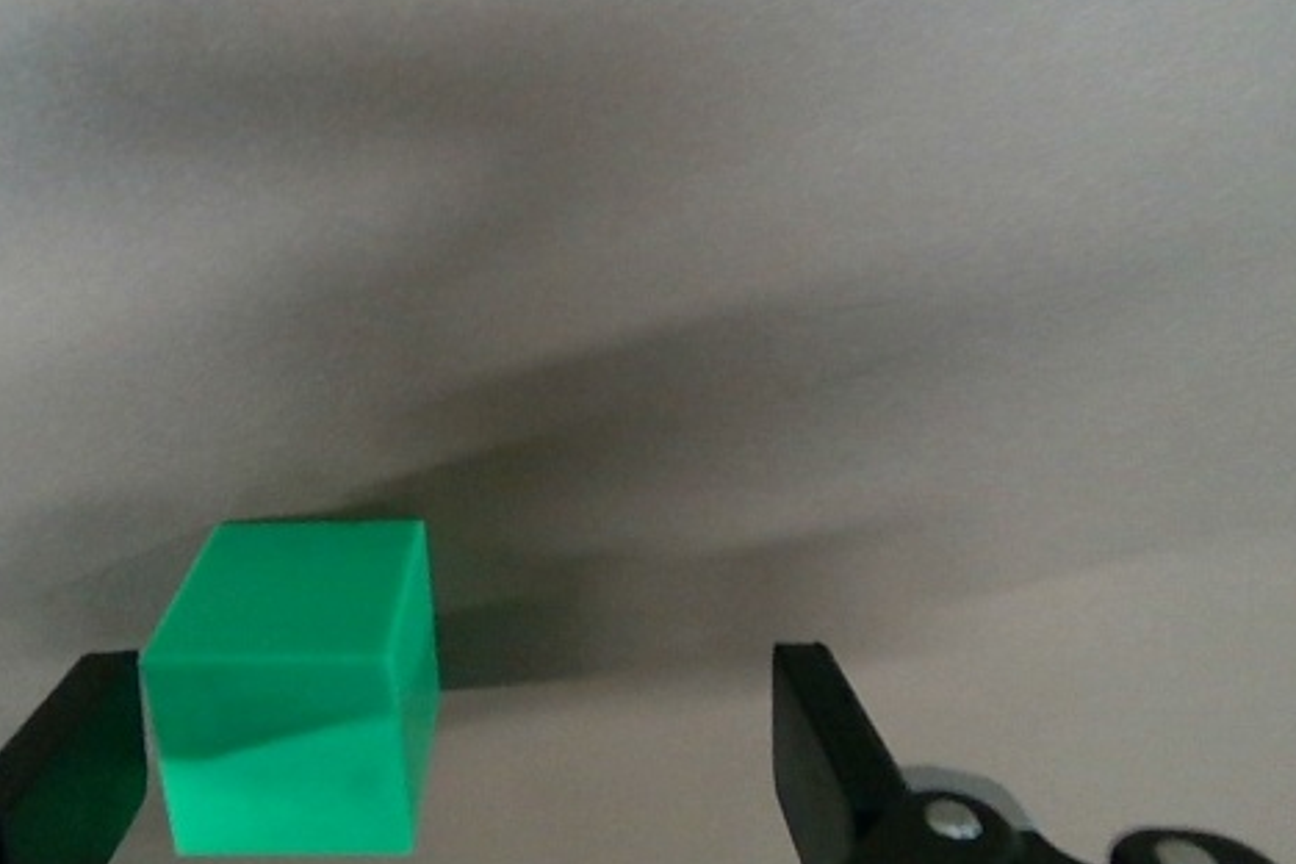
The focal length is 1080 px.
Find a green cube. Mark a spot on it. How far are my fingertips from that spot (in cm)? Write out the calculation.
Where the fingertips would meet: at (459, 665), depth ≈ 16.4 cm
Green cube: at (292, 652), depth ≈ 14.1 cm
Ahead = object depth - fingertip depth = 14.1 - 16.4 = -2.3 cm
Right of the fingertips ≈ -2.1 cm
Down from the fingertips ≈ -1.0 cm
Total distance = √(ahead² + right² + down²) = √((-2.3)² + (-2.1)² + (-1.0)²) = 3.3 cm
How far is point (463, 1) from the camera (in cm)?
14.7
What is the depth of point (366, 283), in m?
0.161
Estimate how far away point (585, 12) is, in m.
0.147
